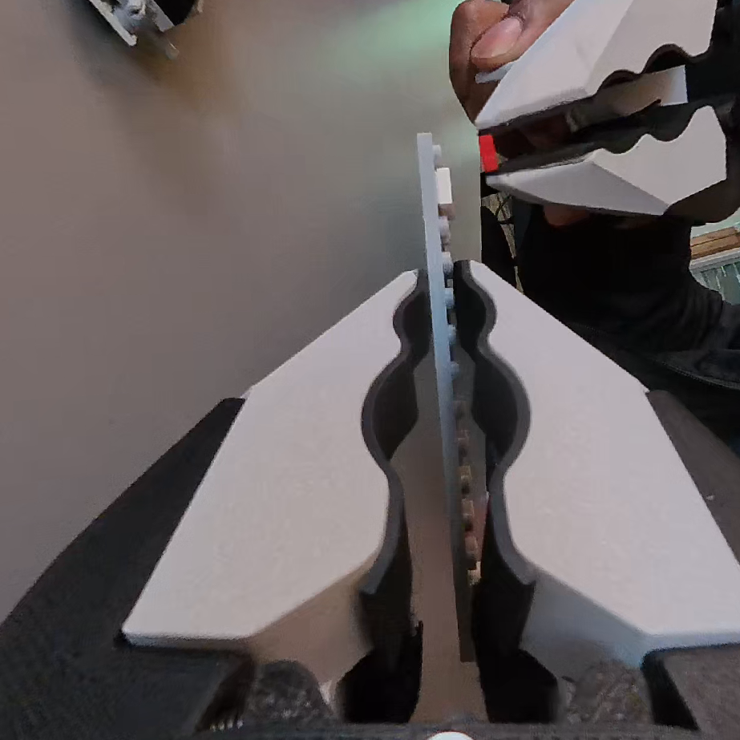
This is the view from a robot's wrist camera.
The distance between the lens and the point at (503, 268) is 458 millimeters.
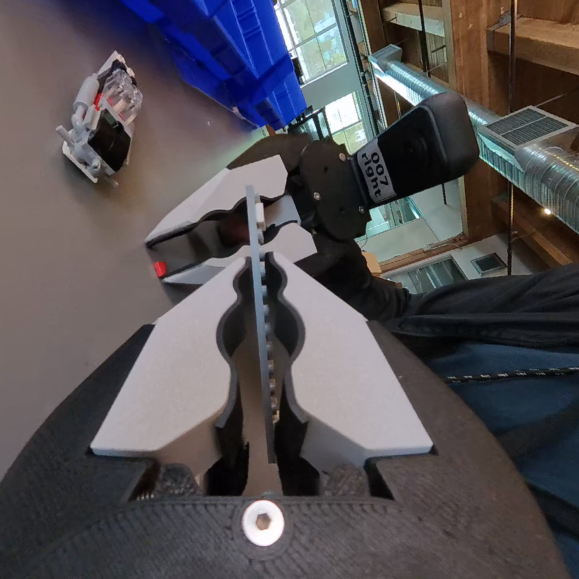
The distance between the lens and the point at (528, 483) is 254 millimeters.
